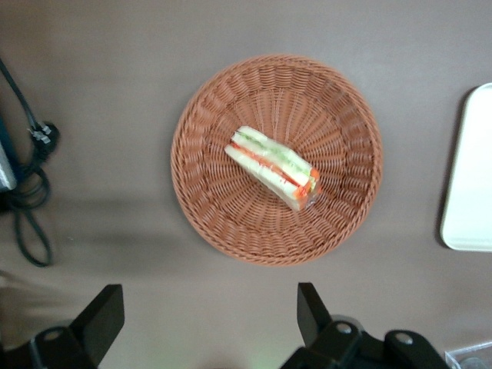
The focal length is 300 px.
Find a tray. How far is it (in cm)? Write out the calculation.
Pixel: (471, 173)
Edge pixels: (465, 100), (465, 250)
Size in pixels = 250 - 100 = 150 px
Real size ~ 24.6 cm
Distance from the camera = focal length * real size / size in pixels = 300 * 24.6 / 150 = 49.2 cm
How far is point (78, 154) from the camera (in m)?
0.458
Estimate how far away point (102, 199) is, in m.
0.473
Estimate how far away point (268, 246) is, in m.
0.457
